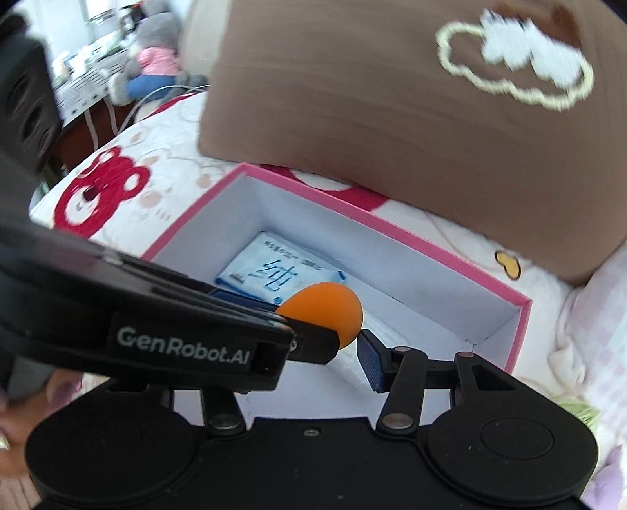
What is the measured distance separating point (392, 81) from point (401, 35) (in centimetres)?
5.5

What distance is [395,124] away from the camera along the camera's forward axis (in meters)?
0.264

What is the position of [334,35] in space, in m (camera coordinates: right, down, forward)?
(0.027, -0.263, 0.247)

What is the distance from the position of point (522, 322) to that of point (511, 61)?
22.1cm

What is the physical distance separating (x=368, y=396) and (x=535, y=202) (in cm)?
25.2

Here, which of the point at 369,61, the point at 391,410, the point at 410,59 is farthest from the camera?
the point at 369,61

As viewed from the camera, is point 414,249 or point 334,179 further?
point 334,179

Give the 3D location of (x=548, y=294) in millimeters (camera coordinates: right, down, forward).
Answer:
(282, 28, 261)

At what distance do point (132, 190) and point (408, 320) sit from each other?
472 millimetres

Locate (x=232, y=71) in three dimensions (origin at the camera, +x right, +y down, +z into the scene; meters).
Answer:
(-0.111, -0.286, 0.338)

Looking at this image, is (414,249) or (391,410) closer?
(391,410)

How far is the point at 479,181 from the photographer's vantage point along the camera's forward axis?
25.0 centimetres

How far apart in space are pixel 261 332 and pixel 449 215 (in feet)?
0.993

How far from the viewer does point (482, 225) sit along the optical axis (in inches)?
11.38

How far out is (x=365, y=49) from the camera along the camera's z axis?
0.237m

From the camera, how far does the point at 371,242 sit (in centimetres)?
24.1

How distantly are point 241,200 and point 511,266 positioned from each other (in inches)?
12.47

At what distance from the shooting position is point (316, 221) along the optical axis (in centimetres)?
27.0

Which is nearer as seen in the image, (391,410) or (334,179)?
(391,410)

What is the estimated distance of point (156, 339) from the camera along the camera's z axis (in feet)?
0.183

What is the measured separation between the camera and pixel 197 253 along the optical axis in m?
0.281

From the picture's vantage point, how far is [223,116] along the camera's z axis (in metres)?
0.381

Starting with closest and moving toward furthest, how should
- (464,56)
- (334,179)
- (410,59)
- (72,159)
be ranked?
(464,56) → (410,59) → (334,179) → (72,159)
